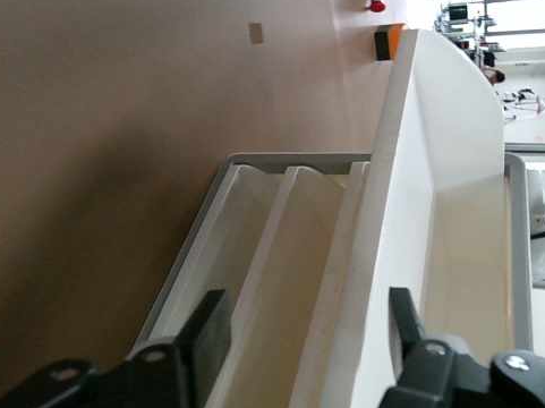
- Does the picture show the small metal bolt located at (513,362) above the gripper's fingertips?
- no
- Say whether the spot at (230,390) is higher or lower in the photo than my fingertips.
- lower
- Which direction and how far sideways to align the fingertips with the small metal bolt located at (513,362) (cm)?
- right 5.3 centimeters
